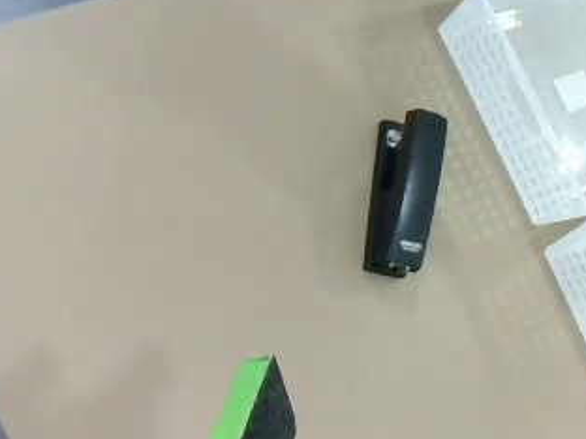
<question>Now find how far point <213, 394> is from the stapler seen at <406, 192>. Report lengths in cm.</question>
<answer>The distance is about 18.5 cm.</answer>
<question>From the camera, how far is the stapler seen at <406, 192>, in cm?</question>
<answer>The depth is 45.4 cm.</answer>
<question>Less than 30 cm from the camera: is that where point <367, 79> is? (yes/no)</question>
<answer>no</answer>
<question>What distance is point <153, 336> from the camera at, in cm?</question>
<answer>Somewhere near 41.3 cm.</answer>
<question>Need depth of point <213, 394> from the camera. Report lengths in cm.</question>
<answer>41.8 cm.</answer>
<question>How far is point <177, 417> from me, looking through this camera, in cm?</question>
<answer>Somewhere near 40.7 cm.</answer>
